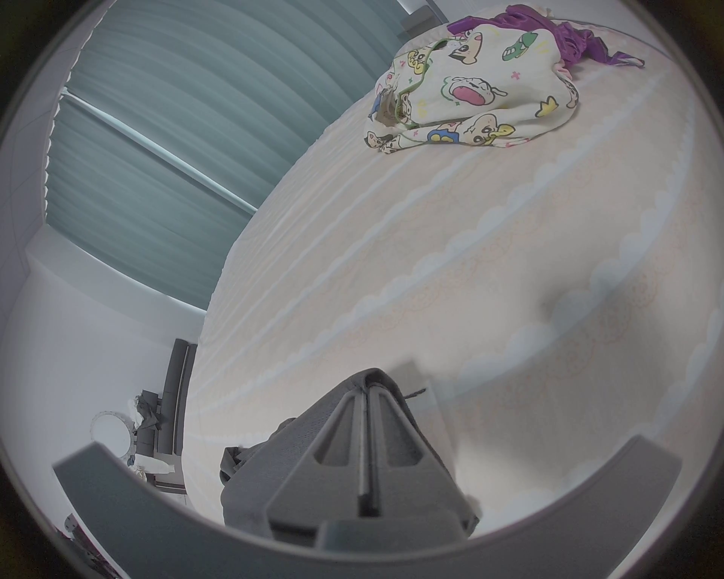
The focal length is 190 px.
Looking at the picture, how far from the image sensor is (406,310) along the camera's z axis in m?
0.135

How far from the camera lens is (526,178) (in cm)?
10.4

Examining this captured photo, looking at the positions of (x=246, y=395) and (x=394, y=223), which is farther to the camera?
(x=246, y=395)

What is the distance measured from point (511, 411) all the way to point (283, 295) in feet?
0.937

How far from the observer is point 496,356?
87 mm

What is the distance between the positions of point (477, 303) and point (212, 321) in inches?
34.50

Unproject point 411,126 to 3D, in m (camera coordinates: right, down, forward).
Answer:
(0.065, -0.209, 0.199)

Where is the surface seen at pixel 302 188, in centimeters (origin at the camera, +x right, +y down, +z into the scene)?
(-16.6, -28.3, 49.6)

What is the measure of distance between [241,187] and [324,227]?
55.79 inches

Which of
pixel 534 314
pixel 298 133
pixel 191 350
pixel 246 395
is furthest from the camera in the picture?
pixel 191 350

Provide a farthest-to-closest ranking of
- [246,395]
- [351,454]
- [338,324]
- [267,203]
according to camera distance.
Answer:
[267,203], [246,395], [338,324], [351,454]

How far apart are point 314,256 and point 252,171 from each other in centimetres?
139.3

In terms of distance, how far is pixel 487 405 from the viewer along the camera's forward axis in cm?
8.0

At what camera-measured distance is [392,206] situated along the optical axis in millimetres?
193

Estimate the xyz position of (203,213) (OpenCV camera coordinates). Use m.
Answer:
(-1.283, -0.625, 1.253)

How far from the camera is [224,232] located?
1.441 meters

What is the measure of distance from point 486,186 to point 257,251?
58.0 centimetres

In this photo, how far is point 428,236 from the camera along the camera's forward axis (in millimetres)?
147

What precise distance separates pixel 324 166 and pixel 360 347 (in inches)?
19.20

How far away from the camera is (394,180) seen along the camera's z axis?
210 mm

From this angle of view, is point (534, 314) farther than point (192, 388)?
No

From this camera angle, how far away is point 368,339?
146 millimetres

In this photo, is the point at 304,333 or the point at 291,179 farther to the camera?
the point at 291,179
